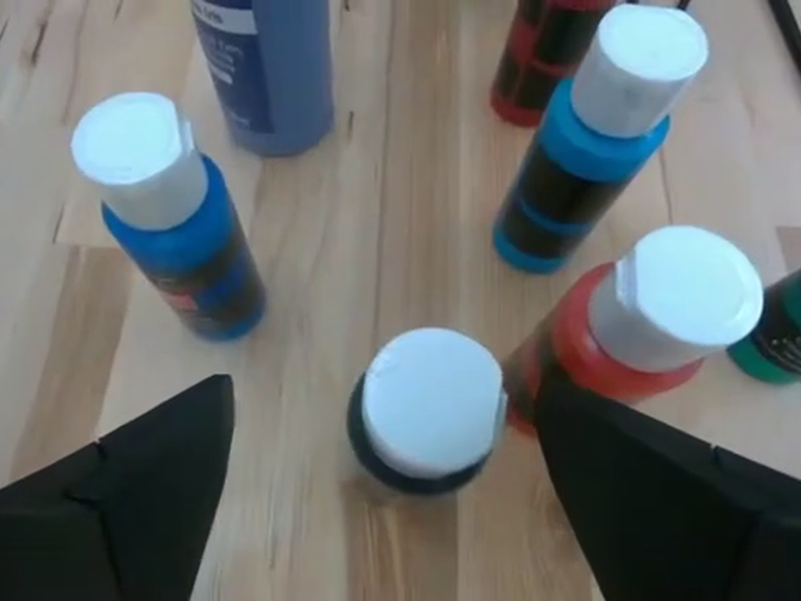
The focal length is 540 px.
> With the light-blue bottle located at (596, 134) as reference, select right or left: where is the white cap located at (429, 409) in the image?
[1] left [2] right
1
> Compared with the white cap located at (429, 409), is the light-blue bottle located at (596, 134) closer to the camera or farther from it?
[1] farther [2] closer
1
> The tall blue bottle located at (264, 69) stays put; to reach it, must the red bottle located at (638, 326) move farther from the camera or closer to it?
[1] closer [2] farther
2
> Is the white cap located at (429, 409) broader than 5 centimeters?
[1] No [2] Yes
1
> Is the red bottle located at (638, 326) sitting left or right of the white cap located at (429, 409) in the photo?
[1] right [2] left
1
